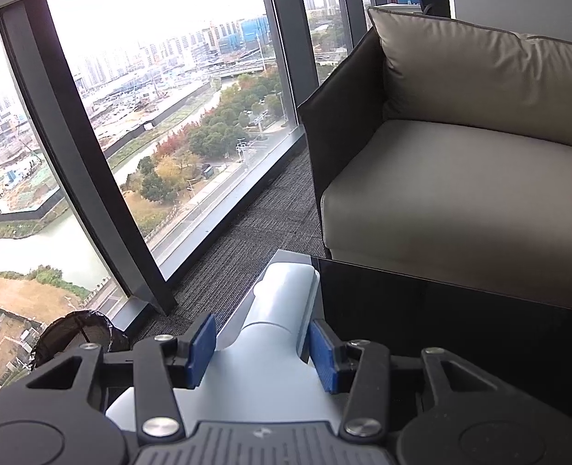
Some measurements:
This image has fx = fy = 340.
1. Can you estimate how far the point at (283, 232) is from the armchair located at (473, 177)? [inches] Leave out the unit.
32.8
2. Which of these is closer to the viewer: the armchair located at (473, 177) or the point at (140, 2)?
armchair located at (473, 177)
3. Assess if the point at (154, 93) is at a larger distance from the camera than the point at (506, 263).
Yep.
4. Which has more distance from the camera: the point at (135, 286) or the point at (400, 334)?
point at (135, 286)
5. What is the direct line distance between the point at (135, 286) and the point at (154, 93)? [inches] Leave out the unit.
29.1
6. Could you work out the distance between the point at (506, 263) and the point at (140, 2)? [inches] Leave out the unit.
57.3
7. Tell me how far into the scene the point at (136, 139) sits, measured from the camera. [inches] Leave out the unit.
44.9
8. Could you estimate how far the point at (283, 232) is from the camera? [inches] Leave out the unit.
56.3
